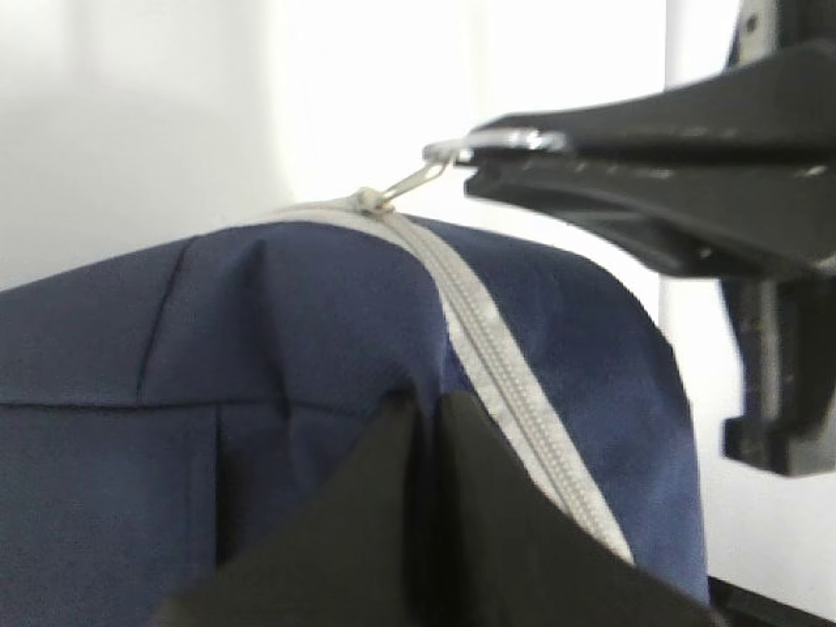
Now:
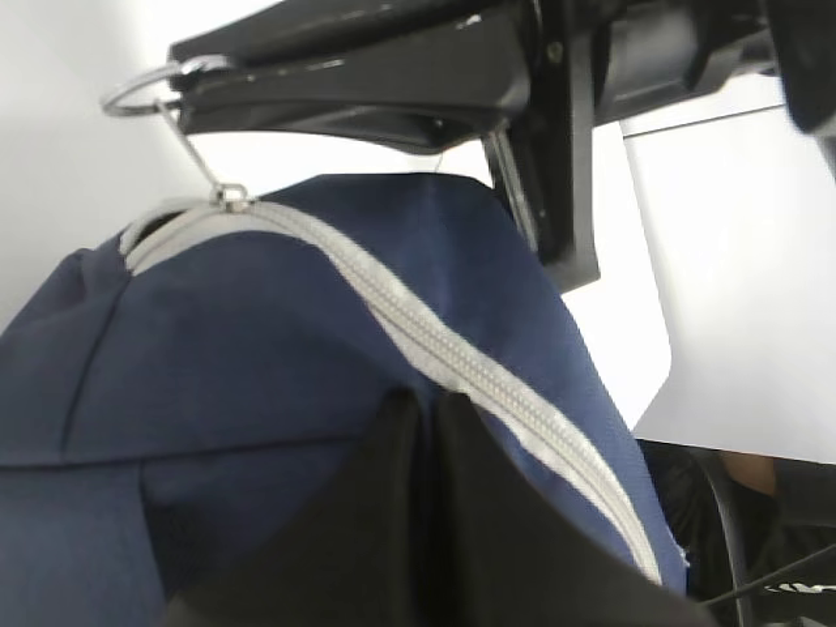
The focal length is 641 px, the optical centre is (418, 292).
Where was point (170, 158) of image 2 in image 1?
[278, 167]
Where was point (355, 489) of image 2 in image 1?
on the gripper
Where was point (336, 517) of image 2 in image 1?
on the gripper
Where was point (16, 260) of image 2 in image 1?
[109, 237]
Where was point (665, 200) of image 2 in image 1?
[690, 314]
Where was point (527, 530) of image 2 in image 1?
on the gripper
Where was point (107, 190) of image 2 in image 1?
[214, 185]
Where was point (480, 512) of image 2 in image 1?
on the gripper
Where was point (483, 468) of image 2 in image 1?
on the gripper
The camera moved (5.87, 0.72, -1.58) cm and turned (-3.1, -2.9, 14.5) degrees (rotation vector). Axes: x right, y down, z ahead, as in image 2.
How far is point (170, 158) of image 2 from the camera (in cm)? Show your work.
Same point in image 1: (278, 167)
Lens distortion: small
With the camera's turn undone = (278, 167) rotated by (3.1, 2.9, -14.5) degrees = (279, 168)
Parallax in x = 279 - 170 = 109 px
Pixels from centre = 279 - 418 = -139 px
Depth = (focal length × move right - pixels from centre × move ahead) / parallax = (641 × 5.87 - (-139) × (-1.58)) / 109 = (3762.67 - 219.62) / 109 = 3543.05 / 109 = 32.5 cm
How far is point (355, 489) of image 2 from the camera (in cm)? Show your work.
Same point in image 1: it moves with the camera, so can't triangulate
Depth ≈ 8.2 cm
